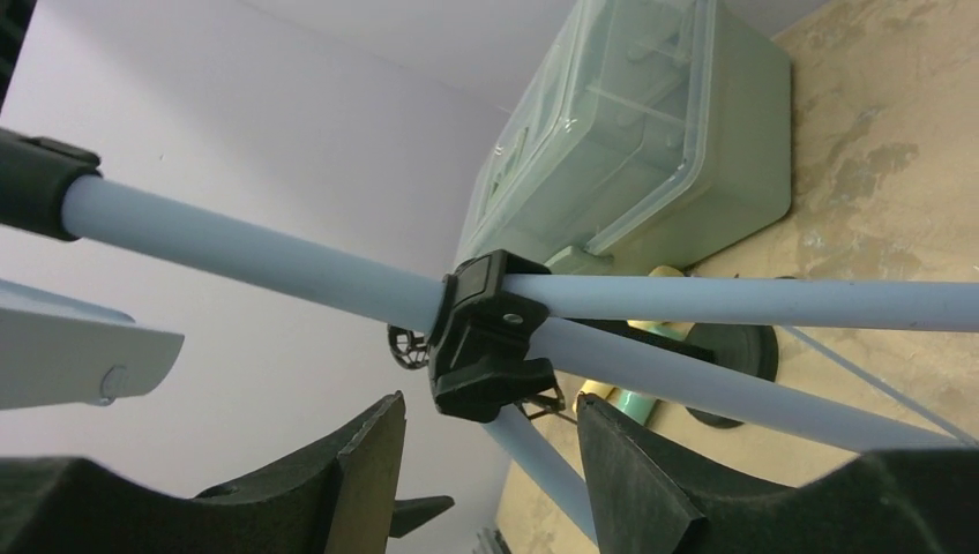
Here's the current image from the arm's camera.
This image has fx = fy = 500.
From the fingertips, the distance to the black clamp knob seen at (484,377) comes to 0.9 cm.
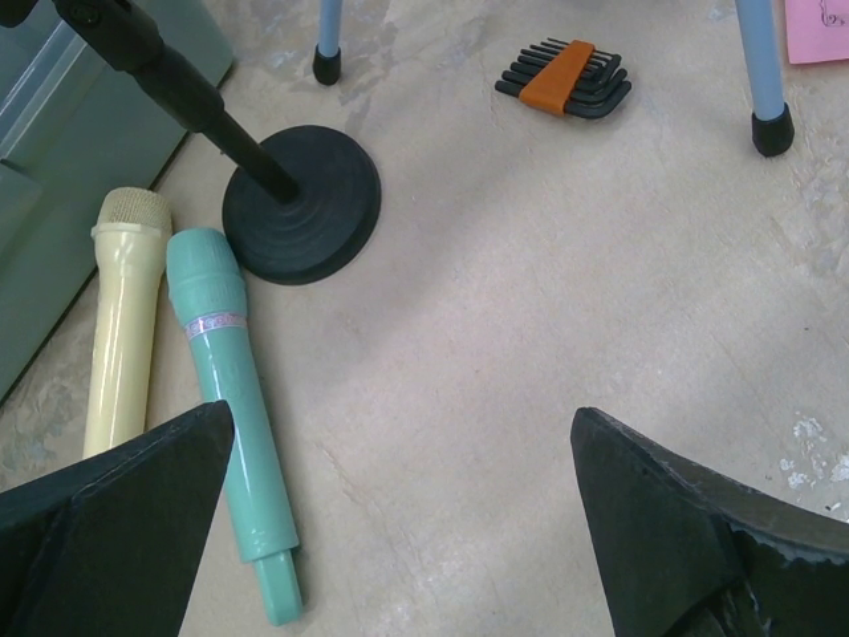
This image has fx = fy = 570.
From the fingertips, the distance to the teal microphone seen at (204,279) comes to 23.9 cm.
